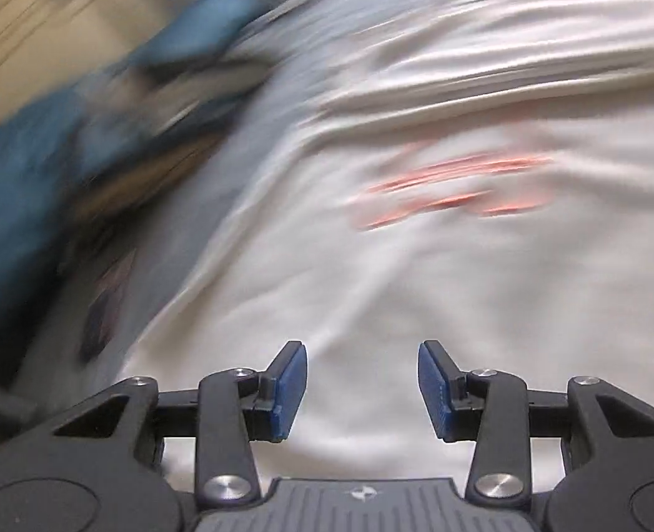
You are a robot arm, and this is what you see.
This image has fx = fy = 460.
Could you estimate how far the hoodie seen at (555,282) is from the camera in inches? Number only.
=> 8.0
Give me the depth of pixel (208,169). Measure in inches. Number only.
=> 20.0
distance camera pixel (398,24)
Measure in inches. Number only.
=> 19.0
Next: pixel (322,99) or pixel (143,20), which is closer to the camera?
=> pixel (322,99)
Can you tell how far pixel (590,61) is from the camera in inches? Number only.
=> 10.0
